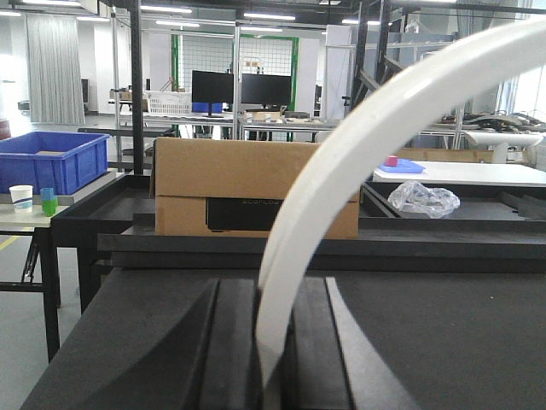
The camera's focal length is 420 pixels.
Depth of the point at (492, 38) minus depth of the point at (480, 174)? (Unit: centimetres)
about -217.1 centimeters
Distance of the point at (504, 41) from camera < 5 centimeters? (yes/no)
no
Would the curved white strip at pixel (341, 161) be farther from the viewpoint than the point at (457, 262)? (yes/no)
no
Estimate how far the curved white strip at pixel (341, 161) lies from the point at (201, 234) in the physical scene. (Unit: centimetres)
about 87.5 centimeters
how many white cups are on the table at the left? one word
One
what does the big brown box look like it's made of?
Cardboard
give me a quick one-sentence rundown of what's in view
A workshop or lab seen across a dark tabletop, with a curved white strip running through the foreground, a brown box behind it, a blue bin on the left and monitors in the background.
